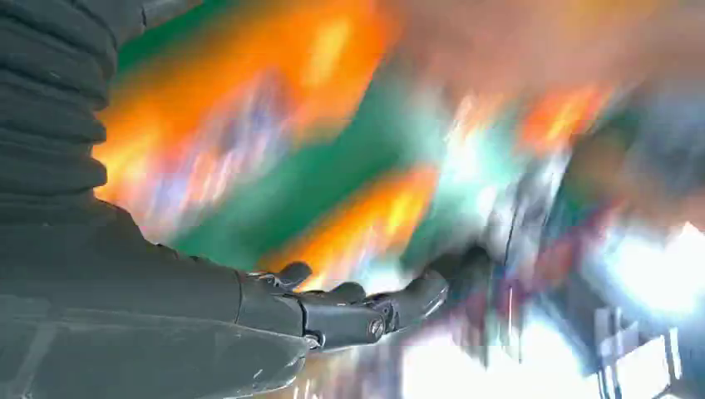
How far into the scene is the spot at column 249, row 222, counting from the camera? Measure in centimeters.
Close to 38.8 cm.
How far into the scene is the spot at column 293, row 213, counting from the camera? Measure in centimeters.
Close to 42.1 cm.
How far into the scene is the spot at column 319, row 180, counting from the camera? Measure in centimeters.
Close to 39.9 cm.
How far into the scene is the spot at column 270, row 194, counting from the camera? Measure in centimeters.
Close to 37.2 cm.
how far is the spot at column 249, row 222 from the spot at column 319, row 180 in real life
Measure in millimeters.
I'd say 88 mm.
